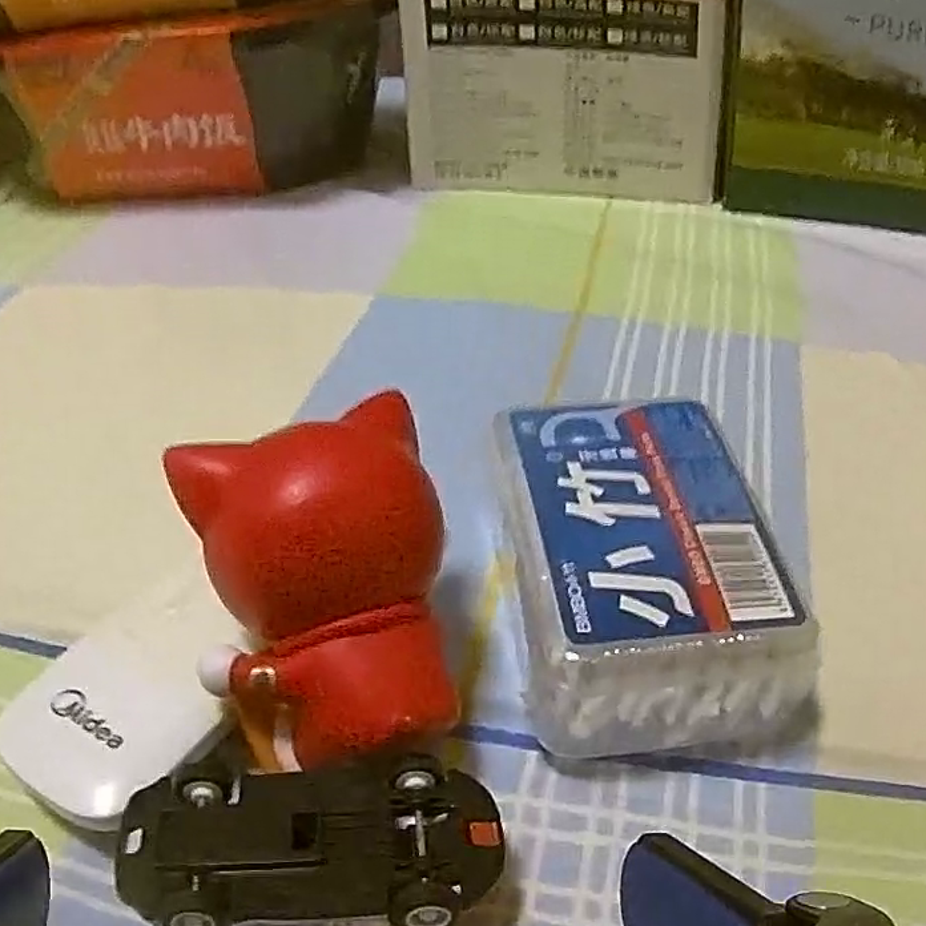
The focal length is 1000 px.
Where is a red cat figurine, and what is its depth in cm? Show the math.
Position in the image: (318, 523)
Edges: (289, 426), (356, 754)
Apparent size = √((356 - 289)² + (754 - 426)²) = 335 px
True size ≈ 6.1 cm
Depth = focal length · true size / apparent size = 1000 · 6.1 / 335 = 18.2 cm
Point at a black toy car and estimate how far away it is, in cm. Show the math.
Position in the image: (347, 848)
Edges: (118, 851), (504, 842)
Apparent size = √((504 - 118)² + (851 - 842)²) = 386 px
True size ≈ 6.4 cm
Depth = focal length · true size / apparent size = 1000 · 6.4 / 386 = 16.6 cm
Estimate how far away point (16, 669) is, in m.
0.219
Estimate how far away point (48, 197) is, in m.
0.428
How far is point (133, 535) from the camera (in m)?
0.248
